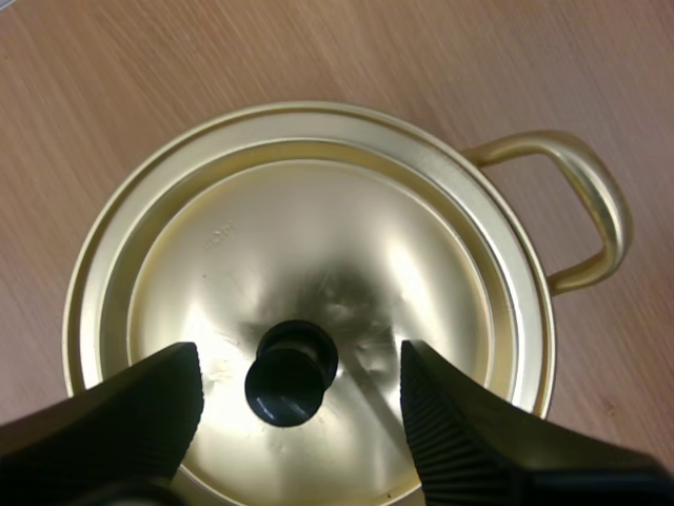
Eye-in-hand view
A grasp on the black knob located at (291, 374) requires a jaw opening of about 2.2 cm.
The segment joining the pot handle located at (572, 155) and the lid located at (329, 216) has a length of 7.7 cm.
